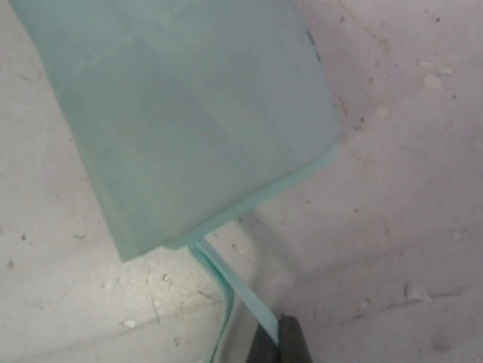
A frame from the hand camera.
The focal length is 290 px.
wrist-cam fingertip alignment to the mint strap at pixel (252, 296) = Left: 0.01 m / up: 0.01 m
the mint strap at pixel (252, 296) distance to camera = 0.10 m
